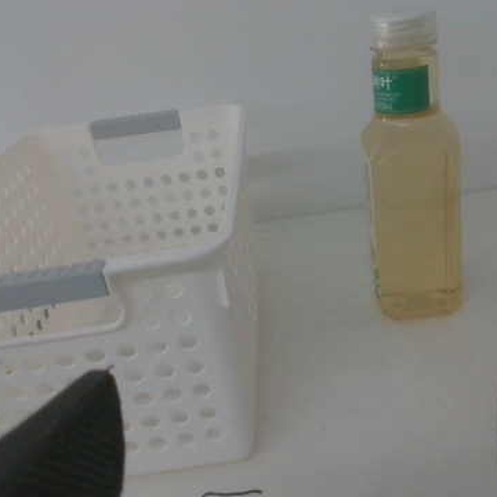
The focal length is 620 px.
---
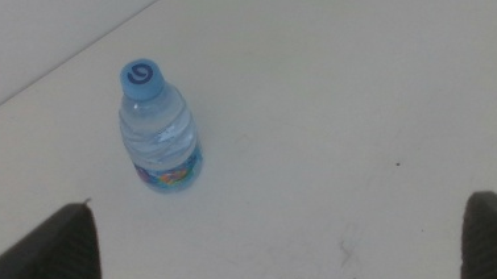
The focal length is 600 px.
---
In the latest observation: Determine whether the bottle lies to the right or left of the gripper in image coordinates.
left
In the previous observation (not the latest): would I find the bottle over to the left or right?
right
